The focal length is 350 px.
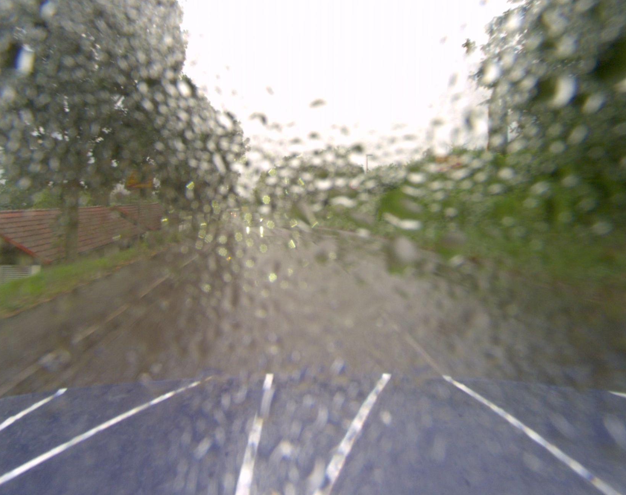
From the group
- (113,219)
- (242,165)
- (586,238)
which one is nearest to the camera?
(586,238)

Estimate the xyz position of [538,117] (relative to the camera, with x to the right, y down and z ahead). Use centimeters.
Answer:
(697, -415, 1146)

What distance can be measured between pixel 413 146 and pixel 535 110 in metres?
3.60

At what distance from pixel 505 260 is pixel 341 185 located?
172ft

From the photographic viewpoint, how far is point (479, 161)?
23.7 m

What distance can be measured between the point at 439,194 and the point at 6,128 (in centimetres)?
1435

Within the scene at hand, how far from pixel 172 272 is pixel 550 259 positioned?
8.11m

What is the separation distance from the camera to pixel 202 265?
31.2 feet

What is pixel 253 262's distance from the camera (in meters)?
9.55

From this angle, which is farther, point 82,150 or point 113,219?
point 113,219

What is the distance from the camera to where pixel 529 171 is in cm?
1900

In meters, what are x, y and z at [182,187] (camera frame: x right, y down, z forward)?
(-7.06, -3.18, 17.42)

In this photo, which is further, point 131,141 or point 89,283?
point 131,141

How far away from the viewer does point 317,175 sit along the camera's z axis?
6062cm

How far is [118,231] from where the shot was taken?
19429 millimetres

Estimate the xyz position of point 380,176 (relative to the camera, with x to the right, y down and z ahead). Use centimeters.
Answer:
(729, -815, 3970)

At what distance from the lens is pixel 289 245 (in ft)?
46.1

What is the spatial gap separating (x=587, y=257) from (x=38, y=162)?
11159 mm

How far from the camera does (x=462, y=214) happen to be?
37.4ft

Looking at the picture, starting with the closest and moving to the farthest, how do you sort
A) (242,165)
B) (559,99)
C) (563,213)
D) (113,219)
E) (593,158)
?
(593,158) → (563,213) → (559,99) → (113,219) → (242,165)

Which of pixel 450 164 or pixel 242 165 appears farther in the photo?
pixel 242 165

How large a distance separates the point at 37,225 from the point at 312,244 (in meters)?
12.1

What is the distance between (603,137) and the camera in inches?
253
